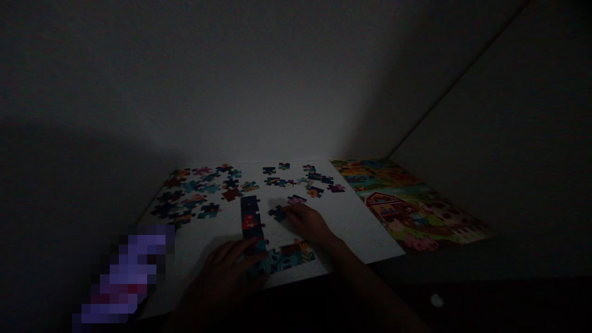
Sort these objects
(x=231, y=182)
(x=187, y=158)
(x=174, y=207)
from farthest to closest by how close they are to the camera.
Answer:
(x=187, y=158) > (x=231, y=182) > (x=174, y=207)

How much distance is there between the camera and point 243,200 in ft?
1.359

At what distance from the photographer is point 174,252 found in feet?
0.956

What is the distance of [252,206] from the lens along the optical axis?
0.396 m

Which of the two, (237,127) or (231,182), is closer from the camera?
(231,182)

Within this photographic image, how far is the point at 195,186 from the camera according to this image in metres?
0.444

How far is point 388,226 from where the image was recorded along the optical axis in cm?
38.2

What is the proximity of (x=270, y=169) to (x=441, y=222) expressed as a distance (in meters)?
0.568

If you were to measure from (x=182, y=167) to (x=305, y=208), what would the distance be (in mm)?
475

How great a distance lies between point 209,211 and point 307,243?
264 millimetres

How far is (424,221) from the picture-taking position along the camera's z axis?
0.412 m

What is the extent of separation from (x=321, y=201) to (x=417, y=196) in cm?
35.9

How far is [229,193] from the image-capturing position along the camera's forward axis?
1.410ft

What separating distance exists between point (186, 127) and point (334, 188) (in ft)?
1.930

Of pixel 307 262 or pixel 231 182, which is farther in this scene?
pixel 231 182

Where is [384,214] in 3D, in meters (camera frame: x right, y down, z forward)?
(0.263, 0.182, 0.417)

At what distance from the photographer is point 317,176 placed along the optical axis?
53.4 centimetres

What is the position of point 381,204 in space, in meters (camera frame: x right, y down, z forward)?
(0.275, 0.155, 0.448)

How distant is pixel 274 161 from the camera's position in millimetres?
603

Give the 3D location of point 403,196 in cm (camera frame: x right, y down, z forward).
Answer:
(37.5, 13.4, 49.1)

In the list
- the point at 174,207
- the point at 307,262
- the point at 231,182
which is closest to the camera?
the point at 307,262

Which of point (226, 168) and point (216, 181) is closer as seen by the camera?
point (216, 181)

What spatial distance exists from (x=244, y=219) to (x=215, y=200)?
11.7 cm
